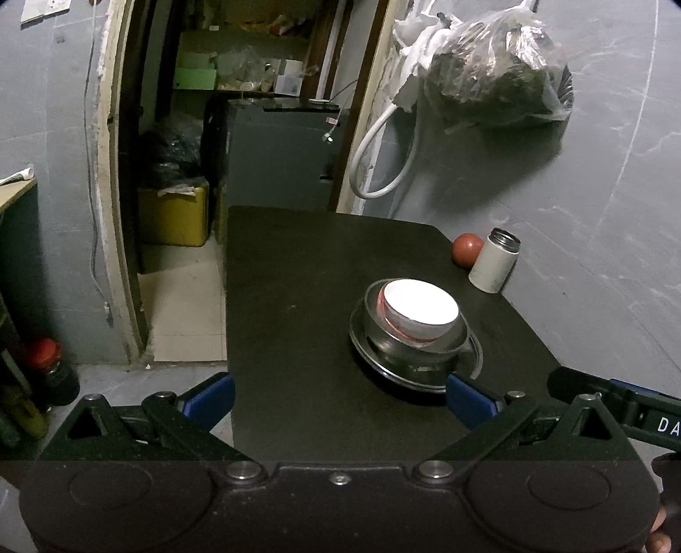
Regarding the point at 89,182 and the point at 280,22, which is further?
the point at 280,22

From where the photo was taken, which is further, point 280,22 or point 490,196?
point 280,22

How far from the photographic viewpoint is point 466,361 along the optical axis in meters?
0.353

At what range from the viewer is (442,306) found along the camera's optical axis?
34.6 centimetres

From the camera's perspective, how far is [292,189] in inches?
51.11

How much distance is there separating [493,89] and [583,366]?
461 millimetres

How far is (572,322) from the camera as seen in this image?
0.427 m

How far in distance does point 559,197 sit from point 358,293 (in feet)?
1.248

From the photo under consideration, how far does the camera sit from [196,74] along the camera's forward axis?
153.2cm

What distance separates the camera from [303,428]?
270mm

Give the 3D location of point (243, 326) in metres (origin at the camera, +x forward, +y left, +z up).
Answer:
(0.360, 0.111, -0.057)

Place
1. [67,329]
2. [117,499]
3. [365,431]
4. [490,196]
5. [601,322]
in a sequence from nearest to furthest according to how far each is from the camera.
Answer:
[117,499] → [365,431] → [601,322] → [490,196] → [67,329]

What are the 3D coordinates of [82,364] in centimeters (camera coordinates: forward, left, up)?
(98.5, 104.8, -34.0)

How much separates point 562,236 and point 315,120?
38.41 inches

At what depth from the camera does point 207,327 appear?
1.355m

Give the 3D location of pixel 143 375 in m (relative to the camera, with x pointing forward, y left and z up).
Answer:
(1.061, 0.766, -0.372)

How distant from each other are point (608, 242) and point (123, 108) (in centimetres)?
113.2

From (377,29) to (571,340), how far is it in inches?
36.38

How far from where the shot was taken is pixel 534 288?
0.507 meters

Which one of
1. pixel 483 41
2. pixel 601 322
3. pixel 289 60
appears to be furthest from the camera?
pixel 289 60

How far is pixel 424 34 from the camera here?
1.969ft

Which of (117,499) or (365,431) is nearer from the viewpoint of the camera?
(117,499)

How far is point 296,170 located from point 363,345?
3.475ft
